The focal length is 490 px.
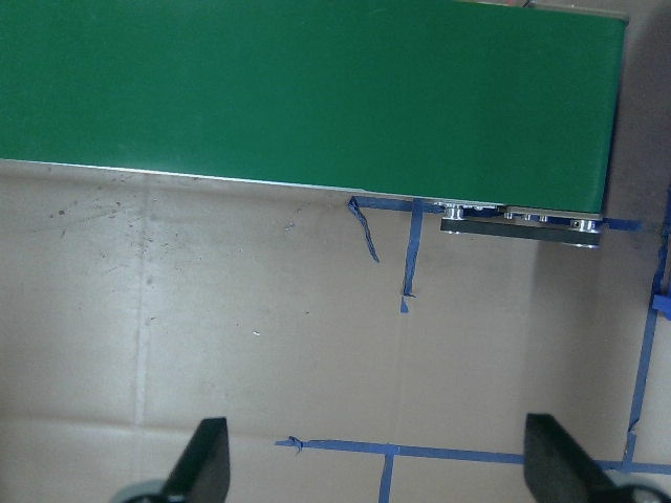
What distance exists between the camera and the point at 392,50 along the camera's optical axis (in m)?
0.371

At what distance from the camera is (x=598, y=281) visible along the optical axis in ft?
1.521

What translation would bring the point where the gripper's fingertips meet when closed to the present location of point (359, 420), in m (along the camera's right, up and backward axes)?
(0.009, -0.107, -0.315)

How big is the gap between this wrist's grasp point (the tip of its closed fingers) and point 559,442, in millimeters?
58

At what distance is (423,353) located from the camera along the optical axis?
0.469 metres

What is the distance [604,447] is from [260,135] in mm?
444

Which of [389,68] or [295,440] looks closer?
[389,68]

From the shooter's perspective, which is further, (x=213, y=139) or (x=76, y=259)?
(x=76, y=259)

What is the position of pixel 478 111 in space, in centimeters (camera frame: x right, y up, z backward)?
(10.9, 10.8, -37.7)

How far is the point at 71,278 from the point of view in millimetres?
457

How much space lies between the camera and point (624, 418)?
18.83 inches

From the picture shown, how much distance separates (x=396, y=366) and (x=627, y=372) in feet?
0.740

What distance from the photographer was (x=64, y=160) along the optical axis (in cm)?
37.2

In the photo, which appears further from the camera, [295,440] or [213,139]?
[295,440]

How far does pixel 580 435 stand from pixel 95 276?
0.493 meters

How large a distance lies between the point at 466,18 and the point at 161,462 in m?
0.481

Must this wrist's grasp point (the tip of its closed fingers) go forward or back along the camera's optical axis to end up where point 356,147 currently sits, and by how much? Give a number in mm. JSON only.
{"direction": "forward", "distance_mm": 218}

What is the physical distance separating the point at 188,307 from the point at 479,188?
0.284m

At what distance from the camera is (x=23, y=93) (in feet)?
1.205

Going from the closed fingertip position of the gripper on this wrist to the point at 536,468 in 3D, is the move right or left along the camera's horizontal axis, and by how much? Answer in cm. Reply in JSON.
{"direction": "right", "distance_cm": 4.4}

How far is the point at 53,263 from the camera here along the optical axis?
1.494 ft

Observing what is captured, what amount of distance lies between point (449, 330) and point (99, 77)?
1.209 feet

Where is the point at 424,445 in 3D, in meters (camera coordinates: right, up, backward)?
(0.085, -0.191, -0.479)

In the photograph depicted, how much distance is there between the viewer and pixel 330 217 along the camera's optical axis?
45.4 cm

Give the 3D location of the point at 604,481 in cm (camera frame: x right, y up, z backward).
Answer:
(6.1, -5.3, -11.1)
